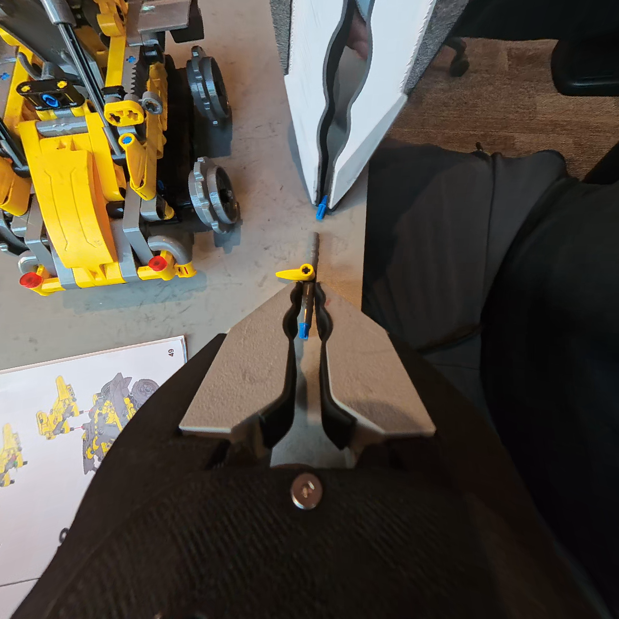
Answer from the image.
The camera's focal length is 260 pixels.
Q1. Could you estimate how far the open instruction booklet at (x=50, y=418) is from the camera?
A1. 14.2cm

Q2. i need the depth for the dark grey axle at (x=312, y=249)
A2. 15.8cm

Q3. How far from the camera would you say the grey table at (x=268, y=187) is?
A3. 17.3cm

